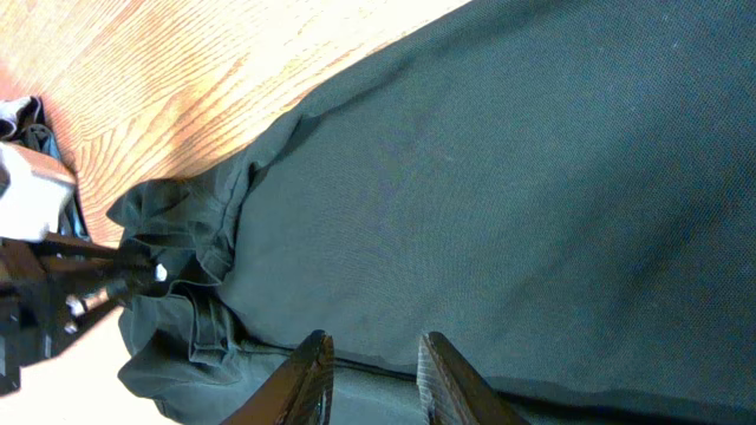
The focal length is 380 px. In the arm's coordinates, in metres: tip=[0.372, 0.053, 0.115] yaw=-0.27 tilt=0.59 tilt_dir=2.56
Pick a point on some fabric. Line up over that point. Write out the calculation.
Fabric: at (491, 196)
Spot straight below the gripper: (505, 228)
Error right in the picture ≈ -0.008 m
Error up in the picture ≈ 0.015 m
Picture right, in the arm's axes = (cos(yaw), sin(yaw)) = (cos(-0.27), sin(-0.27)) = (0.964, -0.267)
Picture up, in the arm's axes = (-sin(yaw), cos(yaw)) = (0.267, 0.964)
Move = error right * picture right + error up * picture up = -0.008 * (0.964, -0.267) + 0.015 * (0.267, 0.964) = (-0.004, 0.017) m
Target = tip + move = (0.372, 0.053) + (-0.004, 0.017) = (0.368, 0.070) m
Length of the move = sqrt((-0.004)^2 + 0.017^2) = 0.017 m
Lined up before moving (within 0.02 m)? 0.017 < 0.02, so yes
